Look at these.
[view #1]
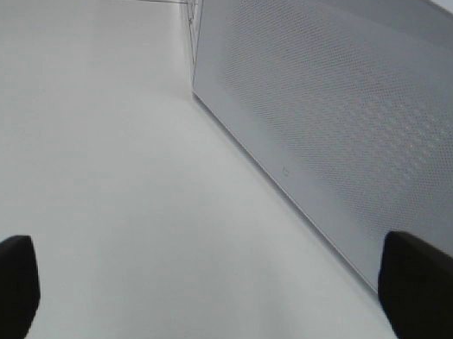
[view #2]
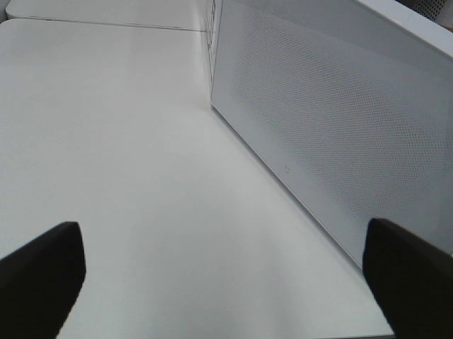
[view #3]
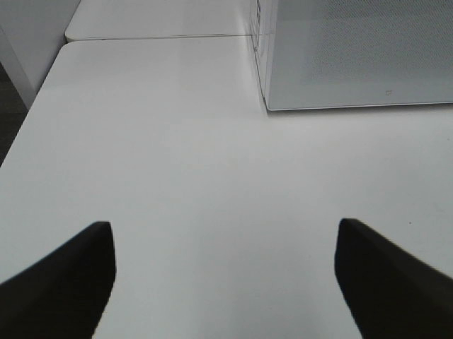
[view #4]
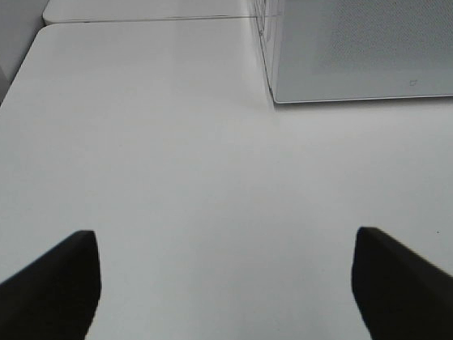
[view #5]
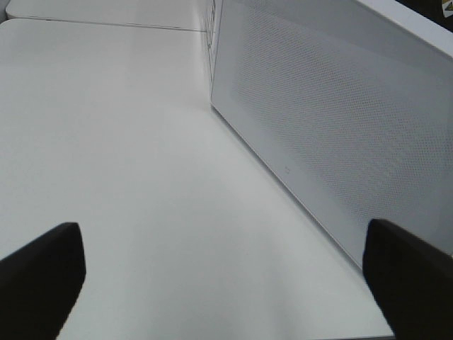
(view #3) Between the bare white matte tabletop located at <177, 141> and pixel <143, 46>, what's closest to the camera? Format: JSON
{"result": "bare white matte tabletop located at <177, 141>"}
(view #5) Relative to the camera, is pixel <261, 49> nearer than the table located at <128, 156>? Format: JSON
{"result": true}
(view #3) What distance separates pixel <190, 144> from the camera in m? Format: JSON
{"result_m": 0.503}
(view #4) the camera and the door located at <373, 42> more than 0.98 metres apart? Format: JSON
{"result": false}
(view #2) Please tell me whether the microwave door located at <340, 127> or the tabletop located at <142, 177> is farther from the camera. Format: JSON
{"result": "tabletop"}
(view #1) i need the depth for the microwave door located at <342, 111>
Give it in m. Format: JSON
{"result_m": 0.346}
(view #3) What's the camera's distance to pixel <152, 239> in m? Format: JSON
{"result_m": 0.400}
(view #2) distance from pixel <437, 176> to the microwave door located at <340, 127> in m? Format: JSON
{"result_m": 0.096}
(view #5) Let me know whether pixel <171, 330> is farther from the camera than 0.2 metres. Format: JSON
{"result": true}
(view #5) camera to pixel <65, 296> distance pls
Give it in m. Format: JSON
{"result_m": 0.107}
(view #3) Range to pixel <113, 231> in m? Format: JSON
{"result_m": 0.407}
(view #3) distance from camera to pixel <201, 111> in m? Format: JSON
{"result_m": 0.552}
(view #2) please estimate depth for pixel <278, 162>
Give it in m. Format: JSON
{"result_m": 0.447}
